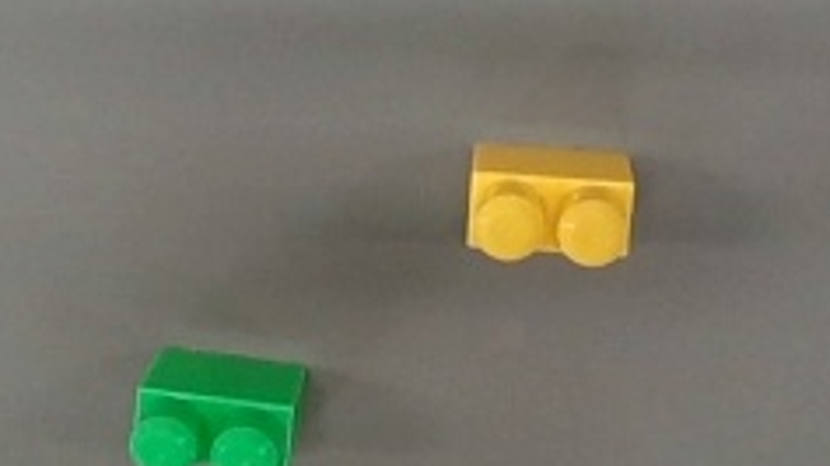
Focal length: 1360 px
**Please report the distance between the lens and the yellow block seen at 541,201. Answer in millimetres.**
Its depth is about 514 millimetres.

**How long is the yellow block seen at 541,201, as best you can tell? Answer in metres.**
close to 0.063 metres

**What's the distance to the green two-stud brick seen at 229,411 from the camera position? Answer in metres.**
Roughly 0.537 metres.

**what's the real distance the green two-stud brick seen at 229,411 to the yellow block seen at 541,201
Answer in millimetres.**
They're about 152 millimetres apart.

